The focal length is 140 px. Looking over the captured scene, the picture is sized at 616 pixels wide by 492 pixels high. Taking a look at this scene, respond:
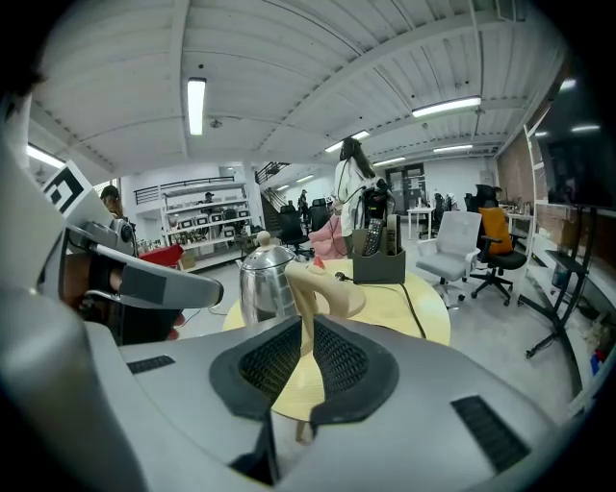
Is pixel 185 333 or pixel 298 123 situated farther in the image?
pixel 298 123

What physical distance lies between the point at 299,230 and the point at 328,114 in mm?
2521

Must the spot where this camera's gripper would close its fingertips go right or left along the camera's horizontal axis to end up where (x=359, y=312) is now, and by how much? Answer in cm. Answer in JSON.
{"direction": "right", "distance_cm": 13.6}

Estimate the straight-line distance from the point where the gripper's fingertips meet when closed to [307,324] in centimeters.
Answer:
14.3

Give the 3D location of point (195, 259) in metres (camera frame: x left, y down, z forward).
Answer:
(2.670, 0.393, 3.060)

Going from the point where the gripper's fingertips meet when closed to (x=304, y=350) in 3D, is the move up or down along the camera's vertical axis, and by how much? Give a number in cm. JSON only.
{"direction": "down", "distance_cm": 13.9}

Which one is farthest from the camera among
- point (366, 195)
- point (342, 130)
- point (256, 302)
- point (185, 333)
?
point (342, 130)

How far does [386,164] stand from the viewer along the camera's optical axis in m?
4.61

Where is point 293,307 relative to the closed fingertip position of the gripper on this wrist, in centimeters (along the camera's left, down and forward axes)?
(1.3, 4.7, 11.2)

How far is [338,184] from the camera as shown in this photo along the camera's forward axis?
1.10 m

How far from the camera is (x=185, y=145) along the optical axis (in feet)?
6.76

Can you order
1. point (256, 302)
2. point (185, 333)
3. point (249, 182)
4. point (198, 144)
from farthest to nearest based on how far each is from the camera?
1. point (249, 182)
2. point (198, 144)
3. point (185, 333)
4. point (256, 302)

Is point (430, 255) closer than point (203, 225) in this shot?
Yes

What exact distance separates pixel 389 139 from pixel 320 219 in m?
3.31

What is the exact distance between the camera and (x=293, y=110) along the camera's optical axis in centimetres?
214.8

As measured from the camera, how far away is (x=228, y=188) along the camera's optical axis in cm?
352.7

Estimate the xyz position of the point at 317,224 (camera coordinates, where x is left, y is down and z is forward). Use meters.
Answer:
(-0.260, -0.435, 3.213)

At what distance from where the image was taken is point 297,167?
4773mm

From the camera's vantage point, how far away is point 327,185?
185.63 inches

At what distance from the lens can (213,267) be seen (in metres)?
3.08

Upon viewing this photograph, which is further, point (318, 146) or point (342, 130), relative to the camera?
point (318, 146)

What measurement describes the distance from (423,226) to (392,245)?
13.498ft

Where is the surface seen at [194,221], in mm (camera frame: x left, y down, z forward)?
(2409, -489, 2720)

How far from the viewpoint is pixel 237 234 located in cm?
332.2

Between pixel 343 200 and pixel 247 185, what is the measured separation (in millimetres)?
3345

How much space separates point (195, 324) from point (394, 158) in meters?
6.28

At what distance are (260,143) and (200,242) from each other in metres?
2.89
